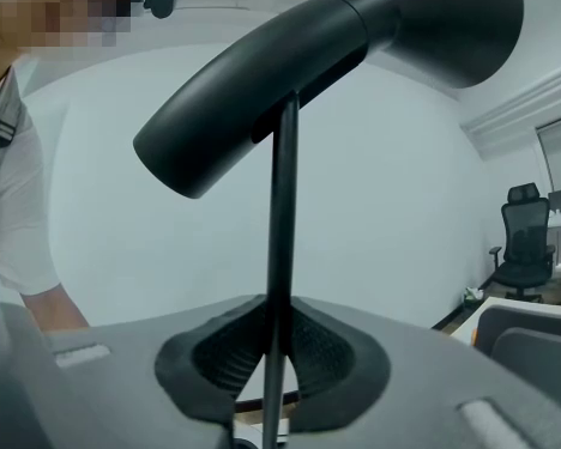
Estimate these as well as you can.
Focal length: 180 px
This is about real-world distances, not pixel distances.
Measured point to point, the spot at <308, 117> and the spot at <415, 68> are 2123 mm apart.
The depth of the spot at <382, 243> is 1155 mm.
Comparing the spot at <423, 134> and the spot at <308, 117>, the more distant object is the spot at <423, 134>.
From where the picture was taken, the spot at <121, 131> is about 768 mm away.
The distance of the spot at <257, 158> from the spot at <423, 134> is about 1664 mm.
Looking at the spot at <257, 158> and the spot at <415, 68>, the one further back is the spot at <415, 68>.
